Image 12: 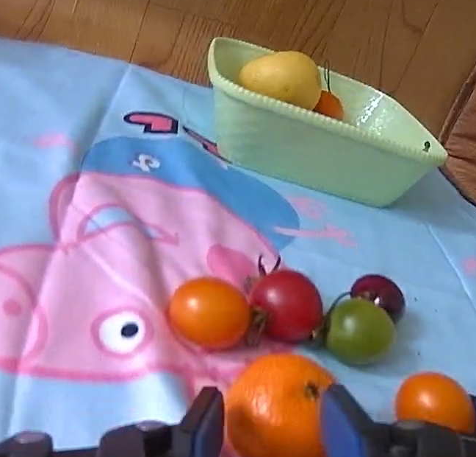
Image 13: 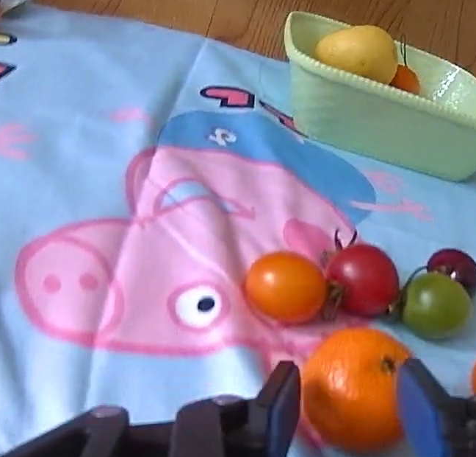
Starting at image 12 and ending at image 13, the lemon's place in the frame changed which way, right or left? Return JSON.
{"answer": "right"}
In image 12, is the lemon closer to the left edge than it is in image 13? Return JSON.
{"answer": "yes"}
